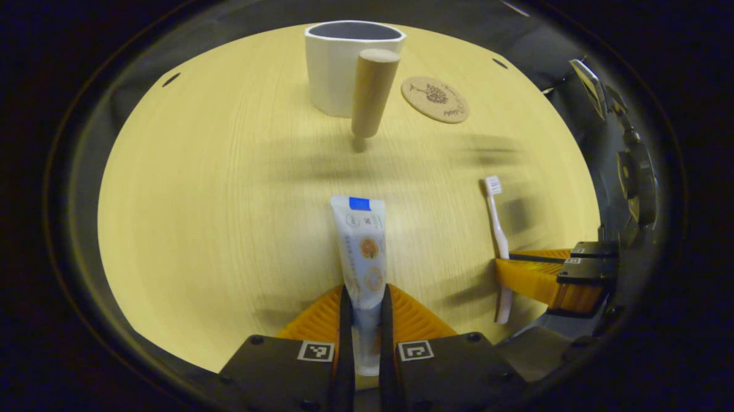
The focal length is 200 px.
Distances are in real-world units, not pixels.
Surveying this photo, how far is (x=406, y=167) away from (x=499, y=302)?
0.659ft

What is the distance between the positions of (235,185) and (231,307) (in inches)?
4.99

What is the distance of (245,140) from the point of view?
157 millimetres

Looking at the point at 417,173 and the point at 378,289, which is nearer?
the point at 378,289

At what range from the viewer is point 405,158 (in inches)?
6.83

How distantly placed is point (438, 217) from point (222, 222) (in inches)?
7.49

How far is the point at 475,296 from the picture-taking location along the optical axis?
0.519ft

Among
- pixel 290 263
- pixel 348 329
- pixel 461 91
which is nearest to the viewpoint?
pixel 348 329

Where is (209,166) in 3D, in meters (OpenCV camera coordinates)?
(-0.156, -0.045, 0.146)

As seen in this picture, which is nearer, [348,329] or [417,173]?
[348,329]

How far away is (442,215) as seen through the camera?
0.548ft

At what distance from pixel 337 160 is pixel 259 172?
7.2 cm

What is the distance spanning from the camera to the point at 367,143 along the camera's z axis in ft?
0.56

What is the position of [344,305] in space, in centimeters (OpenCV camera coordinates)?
(-1.3, 6.7, 10.3)

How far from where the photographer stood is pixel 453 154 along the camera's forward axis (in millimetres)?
184

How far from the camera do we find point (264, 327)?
0.406ft

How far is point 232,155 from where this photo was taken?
0.15 meters

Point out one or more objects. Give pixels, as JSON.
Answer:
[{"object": "white toothpaste tube", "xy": [360, 247]}]
